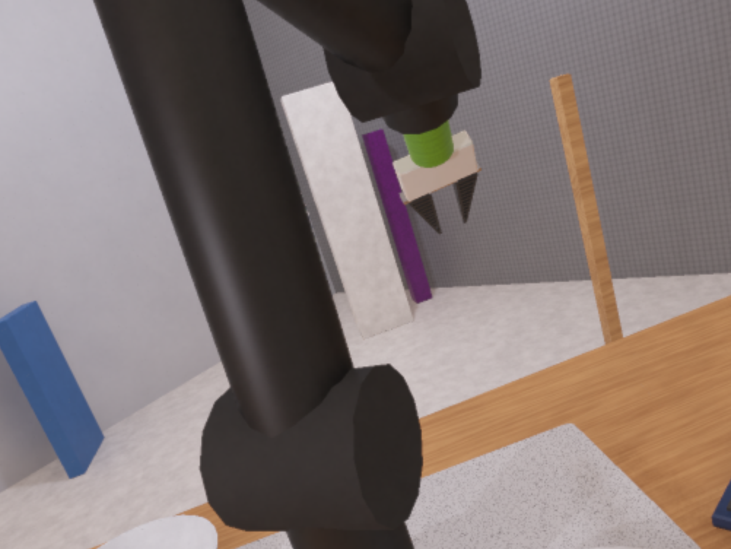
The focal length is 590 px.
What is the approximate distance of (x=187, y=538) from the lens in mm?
664

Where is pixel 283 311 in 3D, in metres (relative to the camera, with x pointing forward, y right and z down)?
(0.364, -0.049, 0.023)

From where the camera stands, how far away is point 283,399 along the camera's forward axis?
1.215 feet

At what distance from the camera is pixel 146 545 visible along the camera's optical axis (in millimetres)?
676

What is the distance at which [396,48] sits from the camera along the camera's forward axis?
0.51 metres

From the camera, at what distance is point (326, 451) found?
357mm

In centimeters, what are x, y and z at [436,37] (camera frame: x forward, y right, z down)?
(50.0, 6.1, -19.8)

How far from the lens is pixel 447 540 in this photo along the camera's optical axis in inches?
22.07

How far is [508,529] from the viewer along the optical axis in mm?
548

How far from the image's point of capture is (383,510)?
367mm

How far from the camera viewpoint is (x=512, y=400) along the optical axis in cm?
77.2
